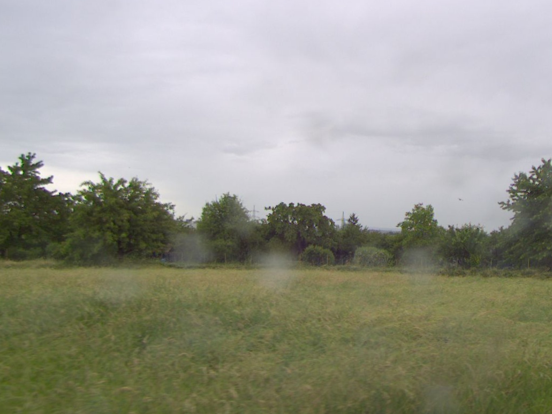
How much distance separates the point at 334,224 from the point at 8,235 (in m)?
31.8

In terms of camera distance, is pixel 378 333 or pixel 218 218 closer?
pixel 378 333

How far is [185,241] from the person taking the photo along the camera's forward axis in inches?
2133

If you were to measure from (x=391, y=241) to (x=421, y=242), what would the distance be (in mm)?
3130

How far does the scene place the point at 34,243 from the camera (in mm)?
43259

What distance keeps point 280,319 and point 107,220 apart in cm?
3190

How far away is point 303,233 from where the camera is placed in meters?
54.2

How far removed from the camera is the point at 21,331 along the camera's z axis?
7297 millimetres

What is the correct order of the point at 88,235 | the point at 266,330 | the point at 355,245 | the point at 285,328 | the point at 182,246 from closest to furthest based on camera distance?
the point at 266,330, the point at 285,328, the point at 88,235, the point at 355,245, the point at 182,246

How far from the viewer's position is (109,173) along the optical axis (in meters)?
41.1

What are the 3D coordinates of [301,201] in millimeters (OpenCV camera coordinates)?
(2968, -584, 58926)

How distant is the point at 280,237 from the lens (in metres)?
58.7

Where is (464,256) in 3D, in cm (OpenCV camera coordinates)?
(1298, 326, 3495)

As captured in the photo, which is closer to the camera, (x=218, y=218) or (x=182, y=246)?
(x=182, y=246)

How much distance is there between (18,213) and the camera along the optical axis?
139 ft

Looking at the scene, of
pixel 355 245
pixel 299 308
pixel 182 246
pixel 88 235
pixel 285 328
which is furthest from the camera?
pixel 182 246

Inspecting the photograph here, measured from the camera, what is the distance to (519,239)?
3392 cm

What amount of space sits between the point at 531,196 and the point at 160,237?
90.5 feet

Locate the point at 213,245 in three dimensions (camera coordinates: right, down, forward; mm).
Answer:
(-6163, 3752, 53657)

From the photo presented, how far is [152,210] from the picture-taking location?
1543 inches

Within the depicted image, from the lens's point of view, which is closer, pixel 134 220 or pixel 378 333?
pixel 378 333

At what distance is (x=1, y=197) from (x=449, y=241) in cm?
3728

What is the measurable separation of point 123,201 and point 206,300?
104 ft
